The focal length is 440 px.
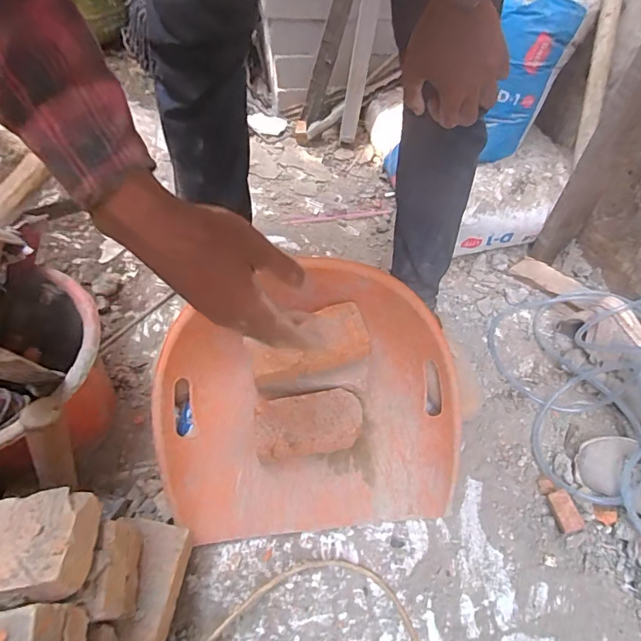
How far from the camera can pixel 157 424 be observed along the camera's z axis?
63.8 centimetres

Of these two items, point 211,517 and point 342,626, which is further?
point 211,517

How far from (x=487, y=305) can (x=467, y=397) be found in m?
0.234

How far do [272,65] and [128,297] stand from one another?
2.093 ft

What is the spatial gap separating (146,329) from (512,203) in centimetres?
74.9

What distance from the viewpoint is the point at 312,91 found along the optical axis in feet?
3.575

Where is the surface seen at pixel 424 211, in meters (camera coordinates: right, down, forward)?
(0.159, -0.160, 0.651)

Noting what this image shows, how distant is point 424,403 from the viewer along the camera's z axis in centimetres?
69.5

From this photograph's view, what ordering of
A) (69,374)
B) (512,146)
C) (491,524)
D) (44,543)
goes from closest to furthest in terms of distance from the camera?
(44,543) → (69,374) → (491,524) → (512,146)

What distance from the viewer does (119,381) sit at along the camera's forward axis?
74.7 centimetres

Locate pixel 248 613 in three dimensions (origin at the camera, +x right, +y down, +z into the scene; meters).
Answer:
(-0.091, 0.381, 0.555)

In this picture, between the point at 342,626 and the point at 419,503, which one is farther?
the point at 419,503

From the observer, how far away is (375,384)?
28.97 inches

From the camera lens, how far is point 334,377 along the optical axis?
2.237 feet

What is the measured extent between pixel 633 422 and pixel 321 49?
102.2 cm

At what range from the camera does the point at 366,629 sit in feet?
1.756

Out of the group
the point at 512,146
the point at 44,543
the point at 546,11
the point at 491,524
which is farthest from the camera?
the point at 512,146

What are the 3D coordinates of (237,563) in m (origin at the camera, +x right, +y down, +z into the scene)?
(-0.109, 0.333, 0.589)

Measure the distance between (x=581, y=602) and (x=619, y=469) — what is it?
8.06 inches

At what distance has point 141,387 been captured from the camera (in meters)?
0.746

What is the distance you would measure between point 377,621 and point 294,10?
3.952 feet

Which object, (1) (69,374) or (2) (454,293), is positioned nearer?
(1) (69,374)

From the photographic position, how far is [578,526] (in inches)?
22.94
